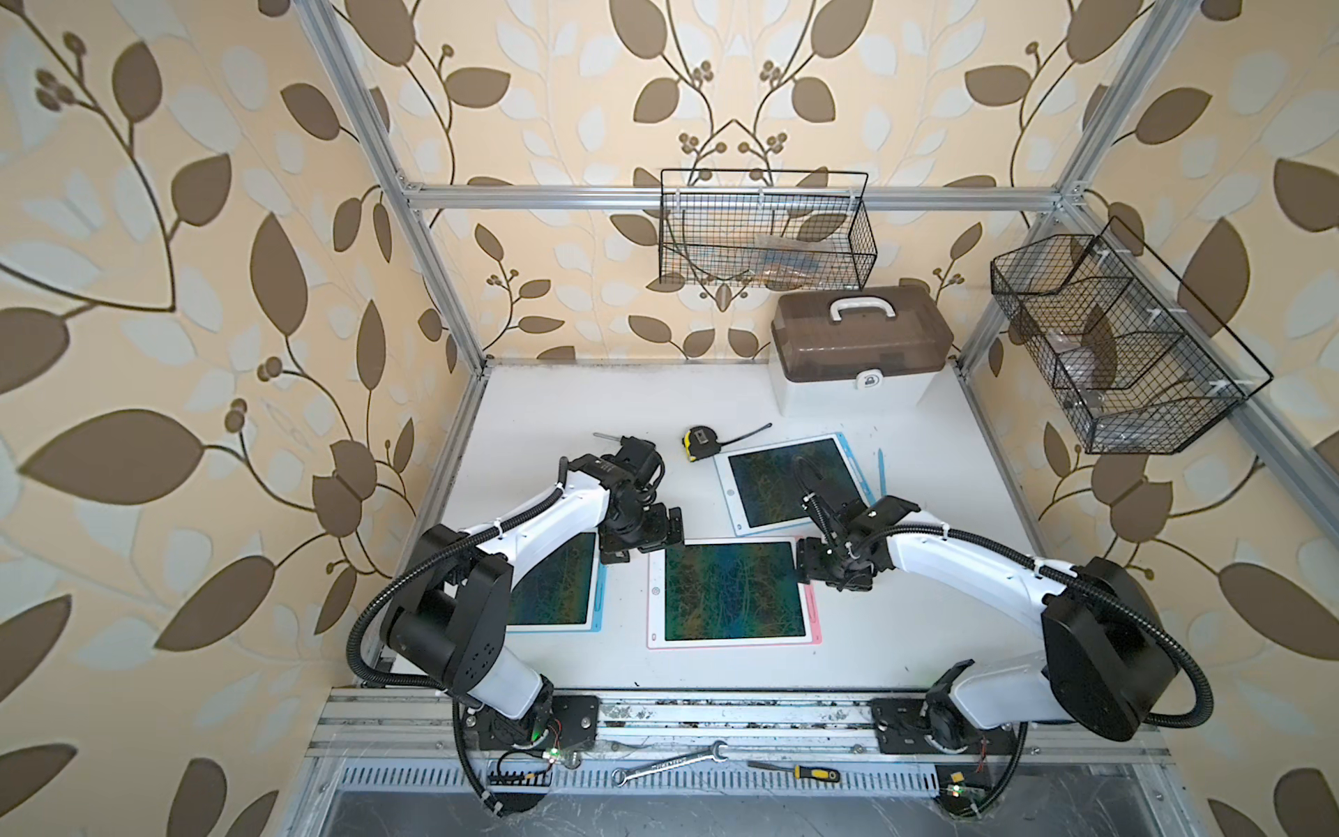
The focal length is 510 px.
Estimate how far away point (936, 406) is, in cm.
113.9
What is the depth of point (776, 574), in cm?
90.4
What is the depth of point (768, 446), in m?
1.08
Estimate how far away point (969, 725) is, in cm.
63.8
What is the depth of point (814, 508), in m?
0.70
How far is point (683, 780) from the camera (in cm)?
72.0
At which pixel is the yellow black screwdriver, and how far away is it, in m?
(812, 773), 0.713 m
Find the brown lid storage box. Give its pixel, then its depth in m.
(835, 358), 1.088 m
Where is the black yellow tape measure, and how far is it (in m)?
(699, 443), 1.047 m
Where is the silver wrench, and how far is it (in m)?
(620, 776), 0.722 m
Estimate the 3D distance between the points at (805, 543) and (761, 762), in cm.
31.1
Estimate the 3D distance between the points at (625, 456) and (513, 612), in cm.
37.3
